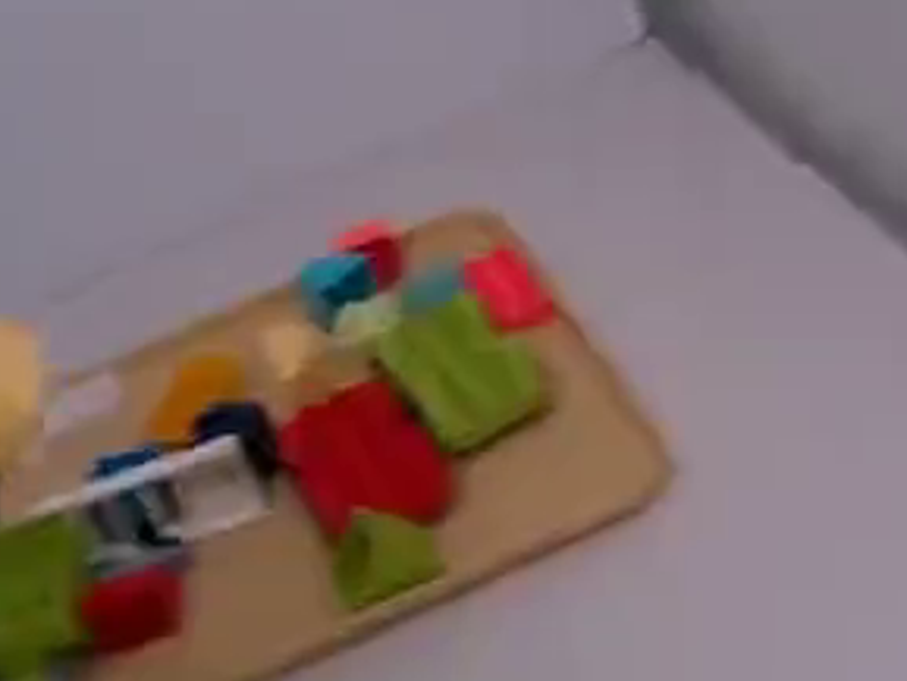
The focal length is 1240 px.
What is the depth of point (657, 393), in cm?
55.9
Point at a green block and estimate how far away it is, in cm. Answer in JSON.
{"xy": [472, 378], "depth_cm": 56.1}
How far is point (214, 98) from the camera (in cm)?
75.3
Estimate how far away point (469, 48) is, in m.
0.78
